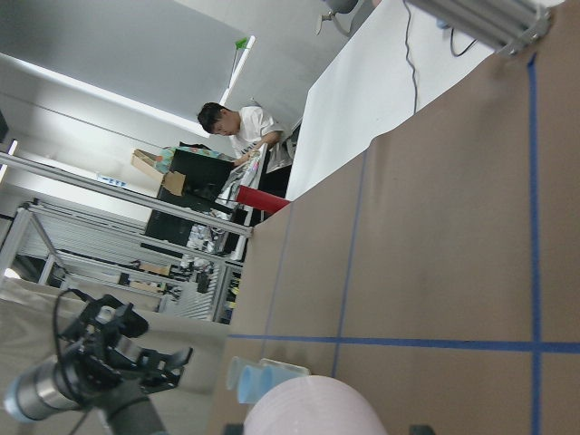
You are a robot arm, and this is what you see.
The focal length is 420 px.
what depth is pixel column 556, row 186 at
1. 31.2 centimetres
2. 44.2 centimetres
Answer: 2
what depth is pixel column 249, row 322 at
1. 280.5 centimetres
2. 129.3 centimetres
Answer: 2
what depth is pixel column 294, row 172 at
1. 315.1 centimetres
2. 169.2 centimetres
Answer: 2
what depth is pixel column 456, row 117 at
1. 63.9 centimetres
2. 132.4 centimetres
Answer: 1
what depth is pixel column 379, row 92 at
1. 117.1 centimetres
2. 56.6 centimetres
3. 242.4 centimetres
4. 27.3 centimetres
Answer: 1
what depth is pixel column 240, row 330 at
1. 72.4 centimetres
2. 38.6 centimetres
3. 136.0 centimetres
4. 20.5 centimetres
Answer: 3
